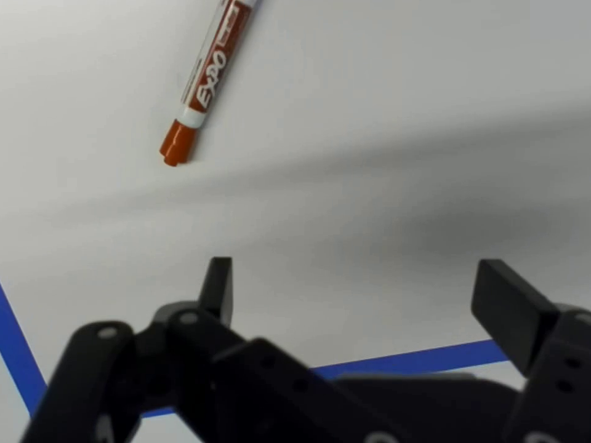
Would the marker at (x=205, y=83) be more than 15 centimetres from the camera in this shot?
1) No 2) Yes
2
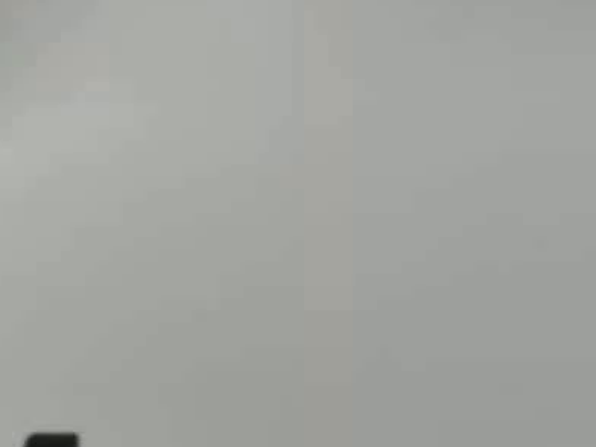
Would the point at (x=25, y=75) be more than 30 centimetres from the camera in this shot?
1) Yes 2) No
1
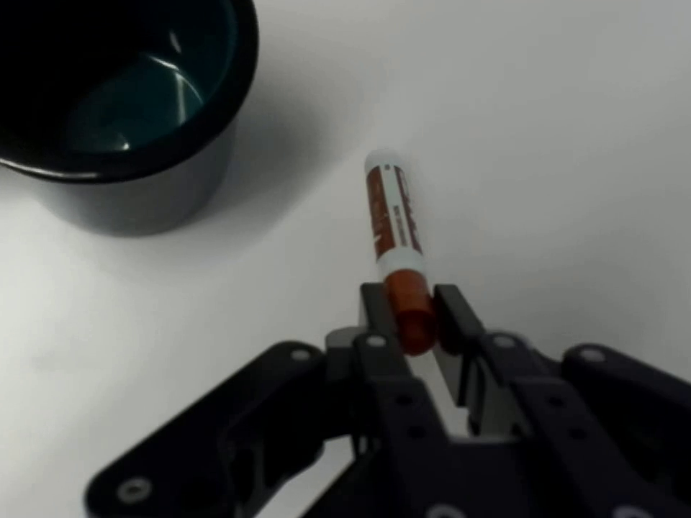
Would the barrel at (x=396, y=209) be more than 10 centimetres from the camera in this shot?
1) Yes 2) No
1
